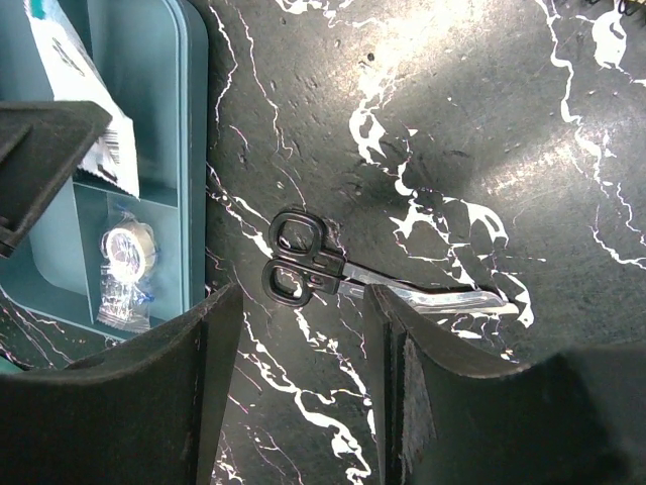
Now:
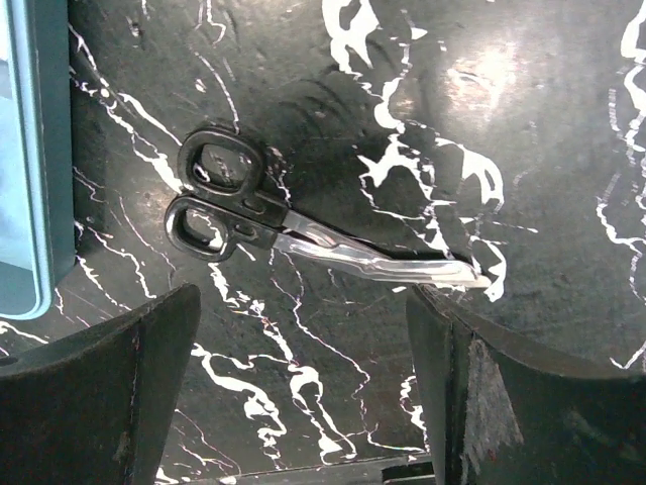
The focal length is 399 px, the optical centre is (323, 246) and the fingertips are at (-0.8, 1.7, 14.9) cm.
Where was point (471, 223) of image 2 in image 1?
[488, 259]
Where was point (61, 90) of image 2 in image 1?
[201, 199]
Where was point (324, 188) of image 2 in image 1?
[369, 244]
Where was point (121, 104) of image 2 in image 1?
[234, 203]
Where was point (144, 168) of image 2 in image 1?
[248, 243]
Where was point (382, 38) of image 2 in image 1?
[389, 139]
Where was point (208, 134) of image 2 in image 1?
[287, 215]
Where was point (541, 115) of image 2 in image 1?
[516, 170]
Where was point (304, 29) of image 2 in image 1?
[340, 142]
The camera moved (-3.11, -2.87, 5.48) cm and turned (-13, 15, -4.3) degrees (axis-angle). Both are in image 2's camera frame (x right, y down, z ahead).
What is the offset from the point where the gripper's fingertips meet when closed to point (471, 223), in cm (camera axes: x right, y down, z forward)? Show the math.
Match in image 1: (488, 259)
Lens distortion: small
Corrected for the turn = (488, 259) rotated by (13, -15, 4.3) degrees = (379, 177)
Shift in x = 379 - 471 = -92 px
Pixels from centre = 379 - 323 = 56 px
Depth = (focal length * move right - pixels from centre * move ahead) / shift = (399 * (-3.11) - 56 * 5.48) / (-92) = (-1240.89 - 306.88) / (-92) = -1547.77 / (-92) = 16.8 cm
Right of the camera = (x - centre x) * depth / focal length = (471 - 323) * 16.8 / 399 = 6.2 cm
Down from the camera = (y - centre y) * depth / focal length = (223 - 246) * 16.8 / 399 = -1.0 cm
From the fingertips = (right, down, depth) - fingertips = (6.2, -1.0, 16.8) - (-0.8, 1.7, 14.9) = (7.0, -2.7, 1.9) cm
Would the fingertips close on that exact spot? no
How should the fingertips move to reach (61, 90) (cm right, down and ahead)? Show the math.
Match in image 1: (201, 199)
Lens distortion: small
Corrected for the turn = (201, 199) rotated by (13, -15, 4.3) degrees = (69, 74)
Shift in y = 74 - 90 = -16 px
Pixels from centre = 74 - 246 = -172 px
Depth = (focal length * move down - pixels from centre * move ahead) / shift = (399 * (-2.87) - (-172) * 5.48) / (-16) = (-1145.13 - (-942.56)) / (-16) = -202.57 / (-16) = 12.7 cm
Right of the camera = (x - centre x) * depth / focal length = (61 - 323) * 12.7 / 399 = -8.3 cm
Down from the camera = (y - centre y) * depth / focal length = (90 - 246) * 12.7 / 399 = -5.0 cm
From the fingertips = (right, down, depth) - fingertips = (-8.3, -5.0, 12.7) - (-0.8, 1.7, 14.9) = (-7.5, -6.7, -2.2) cm
Would the fingertips close on that exact spot? no
